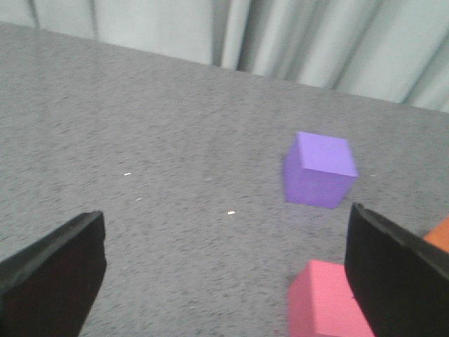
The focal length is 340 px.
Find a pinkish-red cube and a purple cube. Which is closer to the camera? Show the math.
Pinkish-red cube: at (323, 302), depth ≈ 26.8 cm
Purple cube: at (320, 170), depth ≈ 36.9 cm
Depths: 26.8 < 36.9
Answer: pinkish-red cube
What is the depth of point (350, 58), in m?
0.611
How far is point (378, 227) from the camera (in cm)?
8.9
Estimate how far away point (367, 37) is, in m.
0.578
